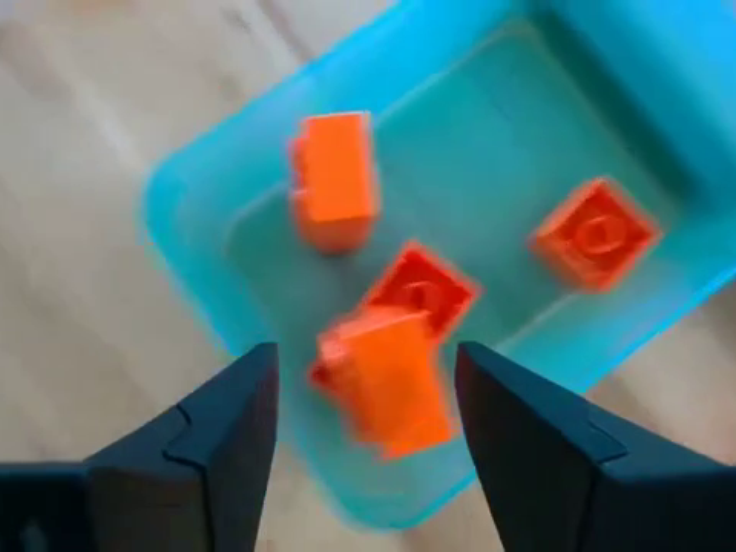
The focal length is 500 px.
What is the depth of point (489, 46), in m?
0.22
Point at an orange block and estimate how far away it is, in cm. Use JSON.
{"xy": [597, 235], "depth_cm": 19.0}
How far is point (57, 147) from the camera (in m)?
0.21
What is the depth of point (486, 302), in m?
0.21
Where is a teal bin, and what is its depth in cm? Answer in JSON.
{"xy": [528, 97], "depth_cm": 21.6}
